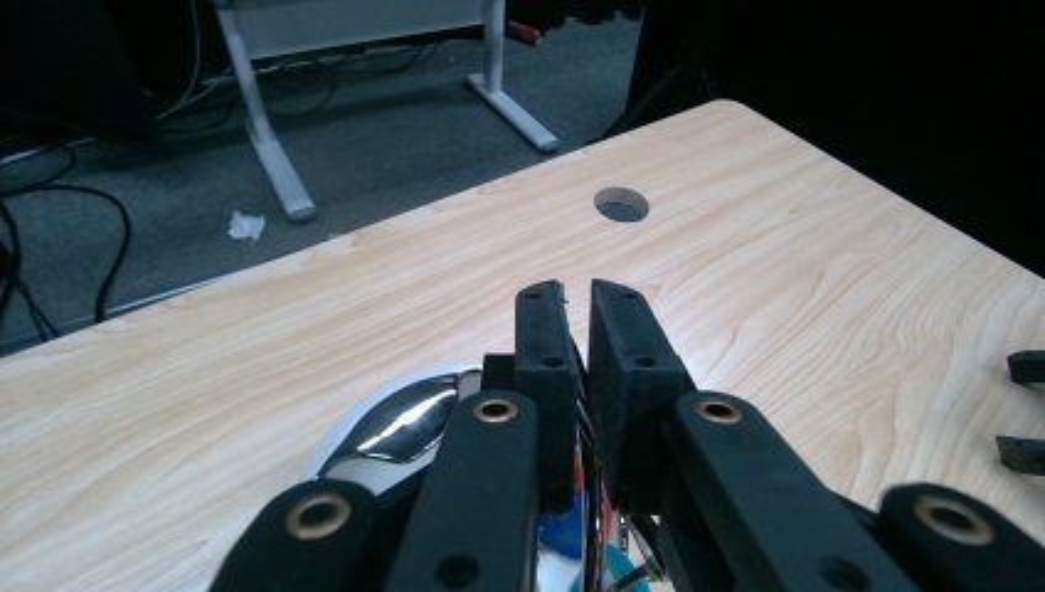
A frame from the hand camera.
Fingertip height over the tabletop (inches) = 8
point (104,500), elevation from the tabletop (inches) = 0
